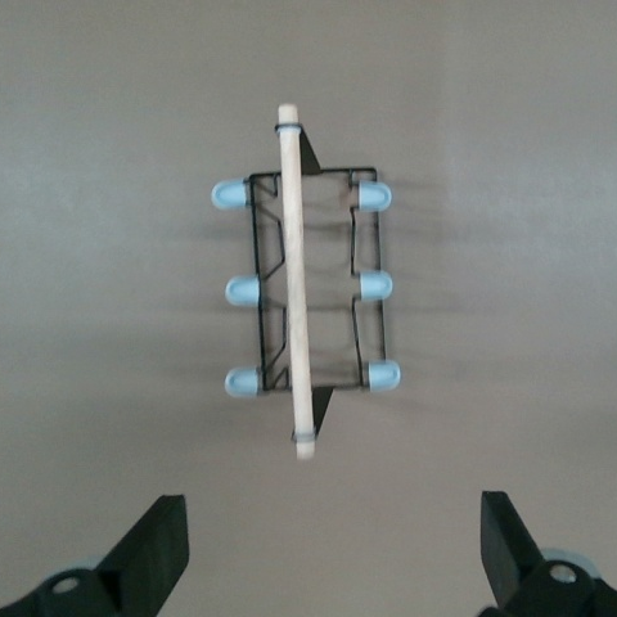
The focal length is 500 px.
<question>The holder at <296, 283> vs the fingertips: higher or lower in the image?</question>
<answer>higher</answer>
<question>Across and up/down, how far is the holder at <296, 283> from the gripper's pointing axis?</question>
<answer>4.0 cm left / 6.7 cm up</answer>
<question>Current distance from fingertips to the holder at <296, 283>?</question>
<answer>20.5 cm</answer>
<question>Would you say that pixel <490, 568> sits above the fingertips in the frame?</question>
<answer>no</answer>
